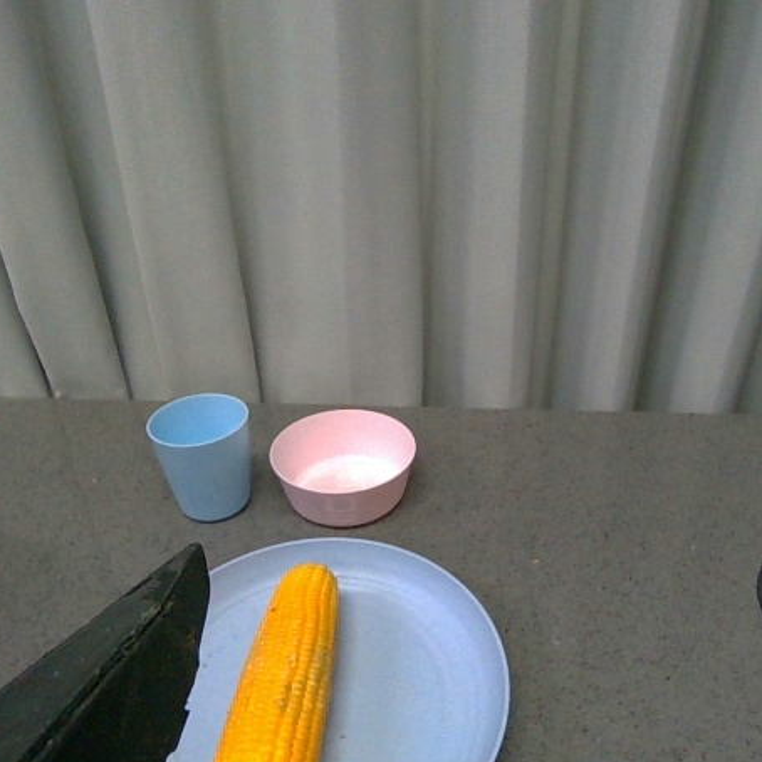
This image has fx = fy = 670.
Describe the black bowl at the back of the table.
The bowl isn't black; it's a plain pink bowl with sides that flare out toward the rim.
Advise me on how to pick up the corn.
Grip it gently across its narrow width near the middle so it stays balanced and its kernels aren't crushed.
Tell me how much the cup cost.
I can't tell what the cup cost from a photo.
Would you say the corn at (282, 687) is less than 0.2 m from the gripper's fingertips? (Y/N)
N.
